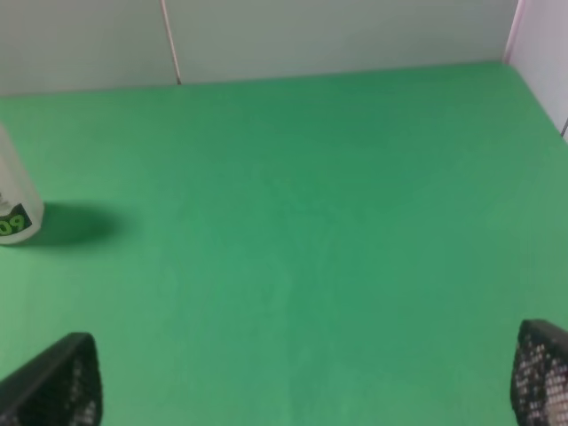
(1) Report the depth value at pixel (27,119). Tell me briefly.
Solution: Its depth is about 62.3cm.
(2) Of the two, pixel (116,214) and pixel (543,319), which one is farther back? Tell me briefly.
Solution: Farther: pixel (116,214)
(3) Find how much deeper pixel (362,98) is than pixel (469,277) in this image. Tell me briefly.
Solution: My estimate is 19.6cm.
